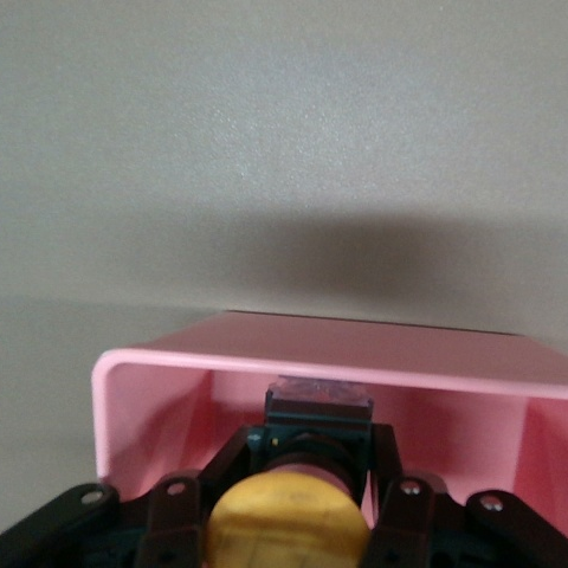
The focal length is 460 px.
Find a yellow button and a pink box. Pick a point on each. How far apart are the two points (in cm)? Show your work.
Yellow button: at (288, 525), depth ≈ 10.0 cm
Pink box: at (367, 354), depth ≈ 13.1 cm
Difference in the image plane ≈ 3.8 cm
Depth difference = 13.1 − 10.0 = 3.1 cm
Straight-line distance = √(difference in the image plane² + depth difference²) = √(3.8² + 3.1²) = 4.9 cm
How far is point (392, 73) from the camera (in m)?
0.162
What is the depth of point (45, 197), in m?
0.172
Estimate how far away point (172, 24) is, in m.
0.160
